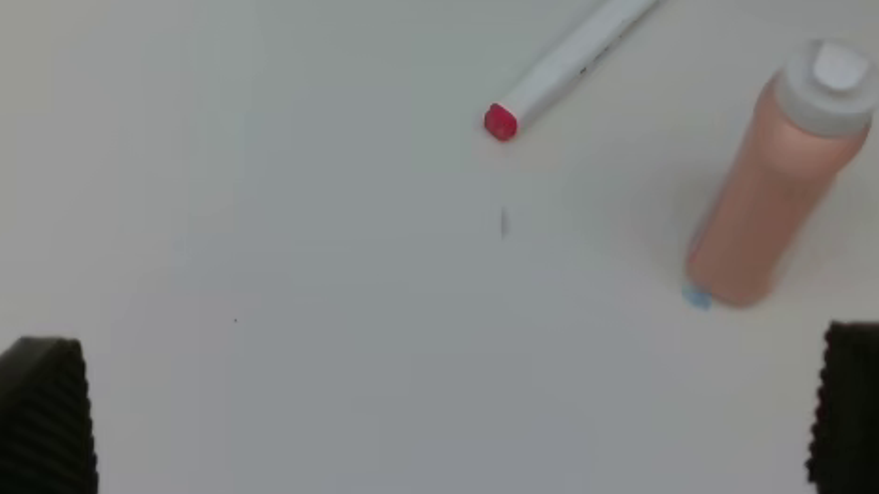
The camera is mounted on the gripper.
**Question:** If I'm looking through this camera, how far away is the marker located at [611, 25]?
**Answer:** 18.2 inches

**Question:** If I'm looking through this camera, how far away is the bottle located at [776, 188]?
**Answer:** 13.8 inches

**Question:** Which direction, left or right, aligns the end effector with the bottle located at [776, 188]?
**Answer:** Right

